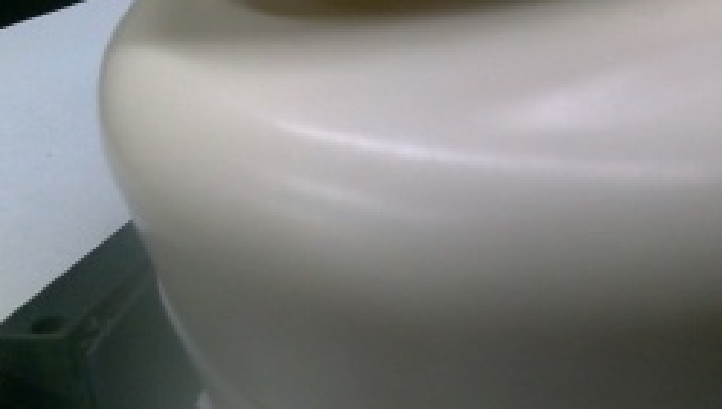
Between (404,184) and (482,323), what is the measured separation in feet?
0.038

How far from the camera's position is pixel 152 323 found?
7.5cm

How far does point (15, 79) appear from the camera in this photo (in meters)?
0.331

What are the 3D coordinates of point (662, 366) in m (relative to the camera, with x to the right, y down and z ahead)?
(0.023, 0.013, 0.046)

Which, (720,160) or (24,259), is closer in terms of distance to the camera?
(720,160)

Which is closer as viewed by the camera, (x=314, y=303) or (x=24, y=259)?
(x=314, y=303)

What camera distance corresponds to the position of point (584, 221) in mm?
43

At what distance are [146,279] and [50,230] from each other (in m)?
0.175

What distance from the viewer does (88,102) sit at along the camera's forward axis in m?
0.300

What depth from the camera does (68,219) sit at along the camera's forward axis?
0.233 m

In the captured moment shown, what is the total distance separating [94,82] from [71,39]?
2.52 inches

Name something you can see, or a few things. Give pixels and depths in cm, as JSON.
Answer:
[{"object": "jar", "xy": [543, 265], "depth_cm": 4.3}]

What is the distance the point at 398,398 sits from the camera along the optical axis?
2.06 inches

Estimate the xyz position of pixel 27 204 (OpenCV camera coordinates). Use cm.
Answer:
(-11.7, -0.1, 24.4)

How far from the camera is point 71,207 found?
23.8cm

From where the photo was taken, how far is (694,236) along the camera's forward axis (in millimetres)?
42

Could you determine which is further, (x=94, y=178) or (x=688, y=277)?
(x=94, y=178)

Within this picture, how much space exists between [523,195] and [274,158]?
0.064ft
